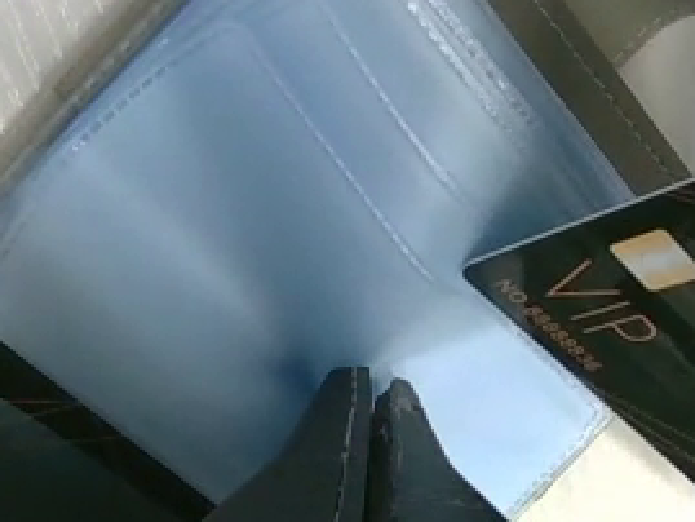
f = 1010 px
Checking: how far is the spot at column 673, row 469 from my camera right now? About 18.7 cm.
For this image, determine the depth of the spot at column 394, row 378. About 14.9 cm.
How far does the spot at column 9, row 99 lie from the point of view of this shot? About 12.5 cm.
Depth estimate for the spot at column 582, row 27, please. About 15.3 cm.
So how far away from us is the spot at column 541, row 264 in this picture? About 14.0 cm.
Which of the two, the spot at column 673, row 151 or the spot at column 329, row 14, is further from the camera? The spot at column 673, row 151.
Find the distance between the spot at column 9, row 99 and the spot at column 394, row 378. About 6.6 cm.
